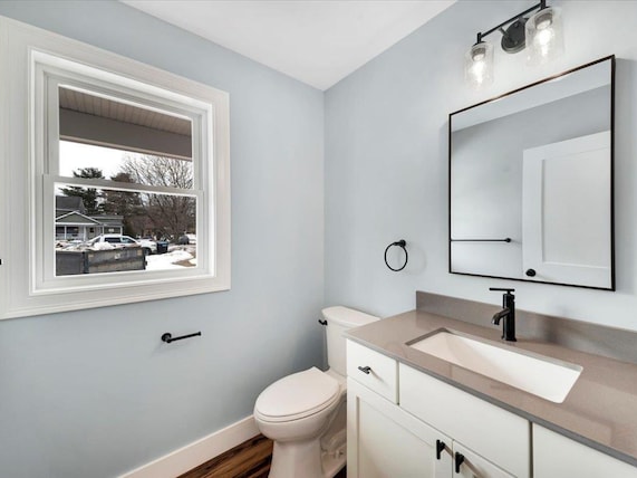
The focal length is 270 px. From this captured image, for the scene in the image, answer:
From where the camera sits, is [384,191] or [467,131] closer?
[467,131]

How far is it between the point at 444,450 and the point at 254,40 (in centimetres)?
215

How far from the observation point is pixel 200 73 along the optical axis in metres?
1.61

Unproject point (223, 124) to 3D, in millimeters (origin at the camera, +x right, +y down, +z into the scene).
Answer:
(-572, -697, 1668)

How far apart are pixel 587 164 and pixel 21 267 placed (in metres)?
2.24

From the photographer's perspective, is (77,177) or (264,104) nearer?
(77,177)

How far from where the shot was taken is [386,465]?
1016 millimetres

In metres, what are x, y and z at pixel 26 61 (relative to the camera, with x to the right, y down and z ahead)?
(-1.21, -0.74, 1.18)

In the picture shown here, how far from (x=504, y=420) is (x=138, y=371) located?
63.1 inches

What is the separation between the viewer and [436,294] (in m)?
1.40

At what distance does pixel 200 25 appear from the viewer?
151 cm

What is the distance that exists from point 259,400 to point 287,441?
0.76 ft

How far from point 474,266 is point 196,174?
5.42ft

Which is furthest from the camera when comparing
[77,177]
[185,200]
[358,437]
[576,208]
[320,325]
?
[320,325]

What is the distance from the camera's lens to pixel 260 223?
6.04 feet

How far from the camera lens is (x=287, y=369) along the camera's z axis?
6.41 ft

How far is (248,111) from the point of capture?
70.2 inches

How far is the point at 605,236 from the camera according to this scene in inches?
35.2

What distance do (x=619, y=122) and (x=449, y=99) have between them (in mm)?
672

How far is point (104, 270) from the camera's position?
144 centimetres

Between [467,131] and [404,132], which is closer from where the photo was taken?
[467,131]

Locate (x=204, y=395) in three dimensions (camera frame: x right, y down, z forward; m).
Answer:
(-0.66, 0.92, 1.62)

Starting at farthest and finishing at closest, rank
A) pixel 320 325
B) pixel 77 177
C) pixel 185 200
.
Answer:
pixel 320 325, pixel 185 200, pixel 77 177
